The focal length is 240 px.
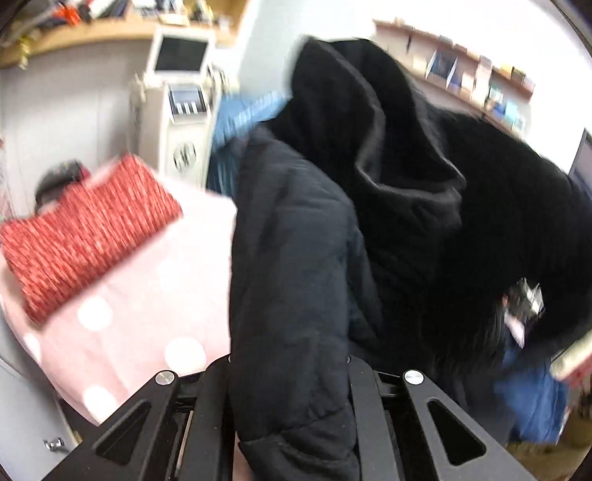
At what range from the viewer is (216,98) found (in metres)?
1.172

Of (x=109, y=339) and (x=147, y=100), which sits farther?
(x=147, y=100)

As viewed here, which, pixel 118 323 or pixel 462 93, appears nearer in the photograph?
pixel 118 323

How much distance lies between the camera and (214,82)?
1.089 meters

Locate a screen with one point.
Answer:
(179, 89)

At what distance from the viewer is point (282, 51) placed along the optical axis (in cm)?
195.7

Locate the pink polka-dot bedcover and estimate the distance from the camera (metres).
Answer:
[134, 311], 0.359 metres

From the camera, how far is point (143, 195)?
1.684 feet

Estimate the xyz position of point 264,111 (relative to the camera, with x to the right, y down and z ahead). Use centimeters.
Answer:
(-22.9, -98.1, 161.5)

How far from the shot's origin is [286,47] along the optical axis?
191.8 cm

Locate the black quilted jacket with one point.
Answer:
[368,205]

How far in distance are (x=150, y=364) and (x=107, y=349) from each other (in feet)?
0.291

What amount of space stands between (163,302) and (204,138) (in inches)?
46.72

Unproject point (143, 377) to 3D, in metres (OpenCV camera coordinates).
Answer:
(-0.245, 0.217, 0.278)

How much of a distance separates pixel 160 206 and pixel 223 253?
0.214m

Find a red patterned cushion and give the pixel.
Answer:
(83,229)

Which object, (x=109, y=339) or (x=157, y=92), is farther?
(x=157, y=92)

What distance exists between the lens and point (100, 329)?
0.304 m

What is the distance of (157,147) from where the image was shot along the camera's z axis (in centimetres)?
114.1

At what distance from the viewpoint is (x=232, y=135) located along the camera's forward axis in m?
1.505

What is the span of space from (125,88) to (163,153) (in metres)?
0.686
